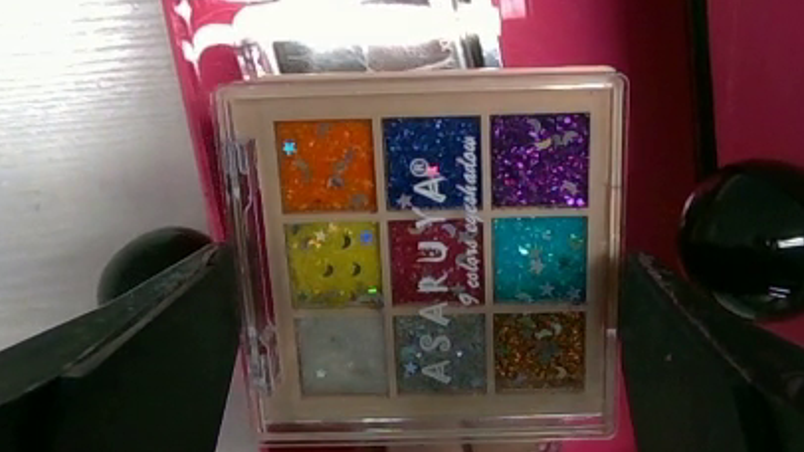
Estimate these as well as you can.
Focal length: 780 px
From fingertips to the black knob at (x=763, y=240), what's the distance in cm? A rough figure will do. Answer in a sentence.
The gap is 6 cm.
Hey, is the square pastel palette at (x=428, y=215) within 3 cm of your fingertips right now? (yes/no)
yes
